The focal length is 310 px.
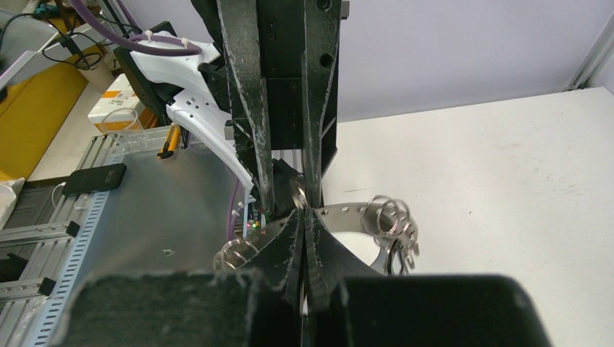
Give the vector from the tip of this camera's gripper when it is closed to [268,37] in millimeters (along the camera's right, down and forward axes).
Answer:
(-22, -101, 36)

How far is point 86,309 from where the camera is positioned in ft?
0.100

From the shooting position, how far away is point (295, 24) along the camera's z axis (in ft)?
0.589

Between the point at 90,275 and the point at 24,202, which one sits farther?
the point at 24,202

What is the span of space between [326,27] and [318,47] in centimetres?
1.3

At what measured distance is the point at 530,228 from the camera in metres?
0.550

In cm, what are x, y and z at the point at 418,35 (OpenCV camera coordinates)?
(24.2, -30.8, 68.1)

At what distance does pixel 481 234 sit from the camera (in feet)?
1.824

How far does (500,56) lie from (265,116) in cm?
76.7

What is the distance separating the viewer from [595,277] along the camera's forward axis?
48.9 cm

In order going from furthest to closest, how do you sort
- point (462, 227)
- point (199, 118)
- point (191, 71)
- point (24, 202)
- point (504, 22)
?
point (24, 202)
point (504, 22)
point (462, 227)
point (199, 118)
point (191, 71)

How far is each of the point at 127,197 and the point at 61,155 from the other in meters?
1.811

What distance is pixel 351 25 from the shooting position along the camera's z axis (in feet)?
2.163

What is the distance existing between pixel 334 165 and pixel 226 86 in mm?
411

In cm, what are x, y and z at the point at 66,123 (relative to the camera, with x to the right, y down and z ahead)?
(-177.9, -39.1, 228.6)

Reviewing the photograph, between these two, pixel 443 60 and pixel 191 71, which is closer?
pixel 191 71

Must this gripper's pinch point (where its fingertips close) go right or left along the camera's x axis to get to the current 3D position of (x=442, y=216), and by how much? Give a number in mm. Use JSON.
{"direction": "right", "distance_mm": 257}

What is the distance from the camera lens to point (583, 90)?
2.431ft

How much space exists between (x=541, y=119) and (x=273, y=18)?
0.760 meters

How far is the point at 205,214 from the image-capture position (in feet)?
2.177

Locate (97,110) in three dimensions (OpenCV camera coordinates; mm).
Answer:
(-792, -248, 1166)

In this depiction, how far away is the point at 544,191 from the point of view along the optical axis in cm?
59.2

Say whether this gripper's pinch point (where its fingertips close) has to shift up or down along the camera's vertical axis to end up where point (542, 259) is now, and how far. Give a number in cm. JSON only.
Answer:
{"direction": "down", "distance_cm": 12.2}

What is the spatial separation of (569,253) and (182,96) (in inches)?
26.89

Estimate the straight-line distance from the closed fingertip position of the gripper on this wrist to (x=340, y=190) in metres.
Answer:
0.515

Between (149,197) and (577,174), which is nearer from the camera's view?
(577,174)

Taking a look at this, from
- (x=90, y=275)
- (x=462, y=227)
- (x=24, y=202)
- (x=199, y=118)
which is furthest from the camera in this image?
(x=24, y=202)
